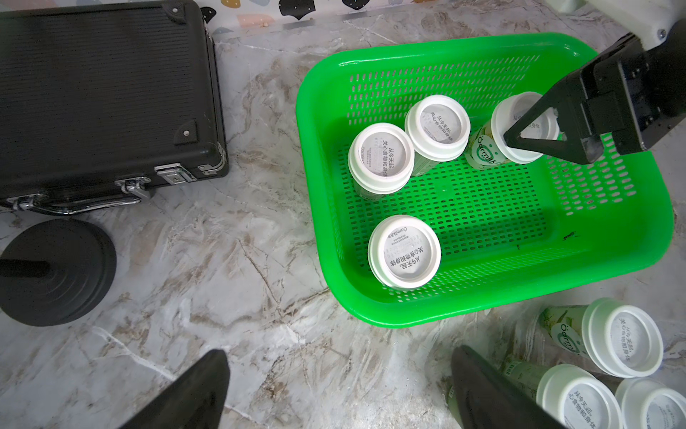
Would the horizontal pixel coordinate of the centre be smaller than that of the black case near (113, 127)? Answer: No
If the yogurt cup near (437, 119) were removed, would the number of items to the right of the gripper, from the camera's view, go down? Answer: Yes
